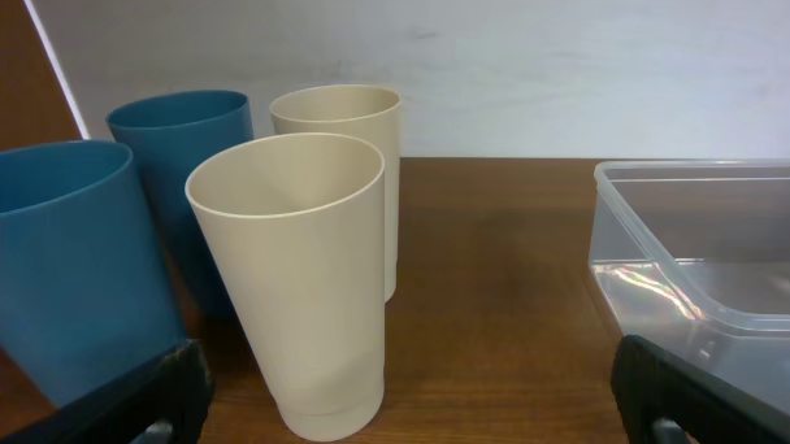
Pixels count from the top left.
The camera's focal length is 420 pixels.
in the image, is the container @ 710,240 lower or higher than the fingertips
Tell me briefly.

In the image, the container @ 710,240 appears higher than the fingertips.

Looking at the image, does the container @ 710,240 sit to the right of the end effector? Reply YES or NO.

YES.

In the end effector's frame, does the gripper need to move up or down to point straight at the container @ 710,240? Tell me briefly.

Go down.

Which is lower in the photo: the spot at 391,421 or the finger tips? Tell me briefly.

In the photo, the spot at 391,421 appears lower than the finger tips.

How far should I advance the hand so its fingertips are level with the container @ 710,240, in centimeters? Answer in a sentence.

The forward distance from the fingertips along the tool axis to the container @ 710,240 is 26.5 centimeters.

